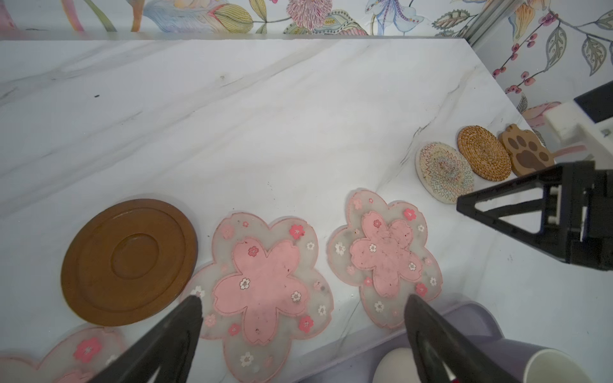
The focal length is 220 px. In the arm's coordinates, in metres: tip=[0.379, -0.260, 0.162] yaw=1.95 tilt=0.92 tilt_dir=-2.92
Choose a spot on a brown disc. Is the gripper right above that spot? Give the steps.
Brown disc: pixel (129, 262)
Spot straight below the gripper: (270, 301)
Error right in the picture ≈ -0.139 m
Error up in the picture ≈ 0.034 m
Picture right, in the arm's axes = (cos(yaw), sin(yaw)) = (cos(1.95), sin(1.95)) = (-0.370, 0.929)
Picture up, in the arm's axes = (-sin(yaw), cos(yaw)) = (-0.929, -0.370)
Move = error right * picture right + error up * picture up = -0.139 * (-0.370, 0.929) + 0.034 * (-0.929, -0.370) = (0.020, -0.142) m
Target = tip + move = (0.379, -0.260) + (0.020, -0.142) = (0.399, -0.402) m
Distance to move = sqrt(0.020^2 + (-0.142)^2) = 0.143 m
Lined up (within 0.02 m)? 0.143 >= 0.02, so no
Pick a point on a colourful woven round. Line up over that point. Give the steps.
Colourful woven round: pixel (444, 172)
Spot straight below the gripper: (270, 301)
Error right in the picture ≈ 0.266 m
Error up in the picture ≈ 0.172 m
Picture right, in the arm's axes = (cos(yaw), sin(yaw)) = (cos(1.95), sin(1.95)) = (-0.370, 0.929)
Picture up, in the arm's axes = (-sin(yaw), cos(yaw)) = (-0.929, -0.370)
Move = error right * picture right + error up * picture up = 0.266 * (-0.370, 0.929) + 0.172 * (-0.929, -0.370) = (-0.258, 0.183) m
Target = tip + move = (0.379, -0.260) + (-0.258, 0.183) = (0.121, -0.077) m
Distance to move = sqrt((-0.258)^2 + 0.183^2) = 0.316 m
Lined up to begin with (within 0.02 m)? 0.316 >= 0.02, so no
